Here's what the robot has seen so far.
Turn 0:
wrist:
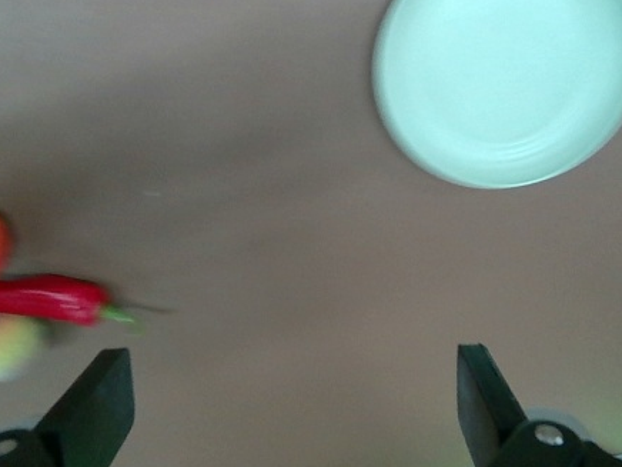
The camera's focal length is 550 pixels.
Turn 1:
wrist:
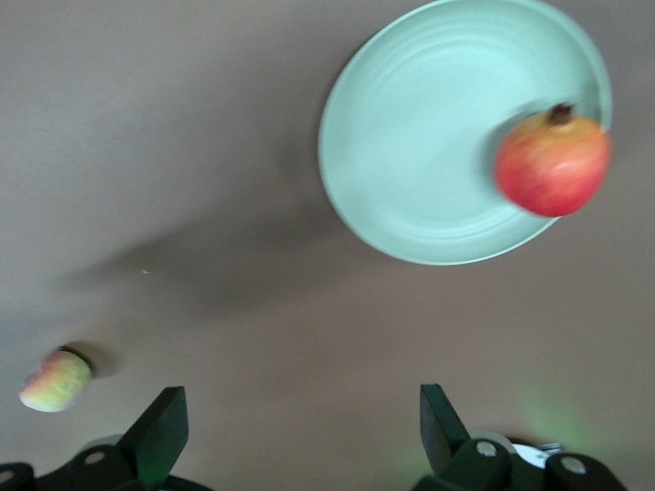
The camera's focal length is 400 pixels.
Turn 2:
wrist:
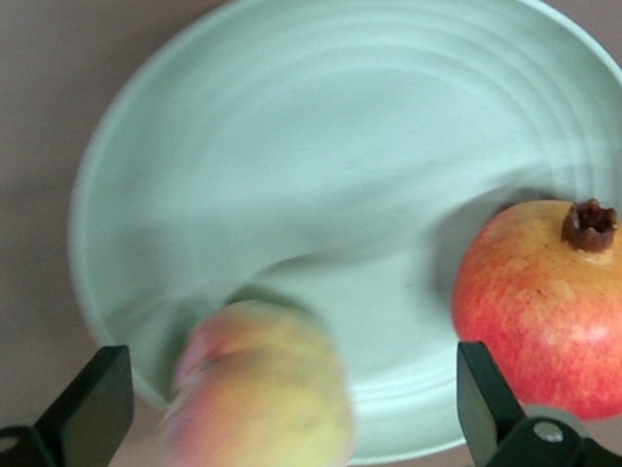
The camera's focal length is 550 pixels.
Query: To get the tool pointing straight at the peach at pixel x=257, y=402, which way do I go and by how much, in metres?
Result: 0.014 left, 0.029 down
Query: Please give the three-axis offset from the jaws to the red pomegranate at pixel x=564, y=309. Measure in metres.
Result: 0.085 right, 0.009 up, 0.012 forward
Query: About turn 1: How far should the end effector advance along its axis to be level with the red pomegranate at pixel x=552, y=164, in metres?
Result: 0.122
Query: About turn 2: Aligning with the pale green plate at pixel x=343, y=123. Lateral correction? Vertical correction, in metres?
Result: 0.016 right, 0.065 up
